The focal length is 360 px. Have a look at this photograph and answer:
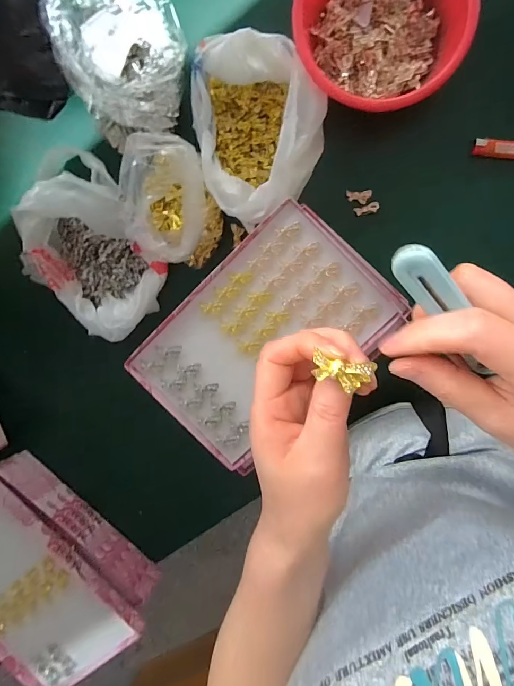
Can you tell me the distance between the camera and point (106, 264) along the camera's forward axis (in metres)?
0.51

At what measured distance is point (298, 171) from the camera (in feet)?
1.39

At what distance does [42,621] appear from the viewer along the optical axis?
59.5cm

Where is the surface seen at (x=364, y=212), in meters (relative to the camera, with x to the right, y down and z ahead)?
(0.142, -0.175, 0.443)

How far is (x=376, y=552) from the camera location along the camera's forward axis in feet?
0.91

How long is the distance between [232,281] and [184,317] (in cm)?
7.5

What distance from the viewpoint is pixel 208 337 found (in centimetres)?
45.9

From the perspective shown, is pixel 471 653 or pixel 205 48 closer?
pixel 471 653

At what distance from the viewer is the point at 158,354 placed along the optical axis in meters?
0.46

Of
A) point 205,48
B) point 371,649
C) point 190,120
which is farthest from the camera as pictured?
point 190,120

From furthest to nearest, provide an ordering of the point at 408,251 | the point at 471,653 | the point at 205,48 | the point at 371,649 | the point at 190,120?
the point at 190,120 → the point at 205,48 → the point at 371,649 → the point at 471,653 → the point at 408,251

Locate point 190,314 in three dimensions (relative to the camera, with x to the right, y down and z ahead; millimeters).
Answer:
(-79, -40, 451)

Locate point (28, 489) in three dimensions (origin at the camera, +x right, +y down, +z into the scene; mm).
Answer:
(-324, 203, 583)

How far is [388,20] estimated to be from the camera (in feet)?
1.22

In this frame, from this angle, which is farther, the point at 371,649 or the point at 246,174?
the point at 246,174

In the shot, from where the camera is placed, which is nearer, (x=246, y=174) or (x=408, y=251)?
(x=408, y=251)

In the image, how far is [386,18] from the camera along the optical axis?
372 mm

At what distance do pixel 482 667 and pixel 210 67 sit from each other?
551 mm

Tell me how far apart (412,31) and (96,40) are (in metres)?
0.39

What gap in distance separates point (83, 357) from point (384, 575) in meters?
0.62

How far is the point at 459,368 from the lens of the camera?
0.17 metres

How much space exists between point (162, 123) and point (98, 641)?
728mm

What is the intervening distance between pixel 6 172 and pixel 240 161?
0.38 meters
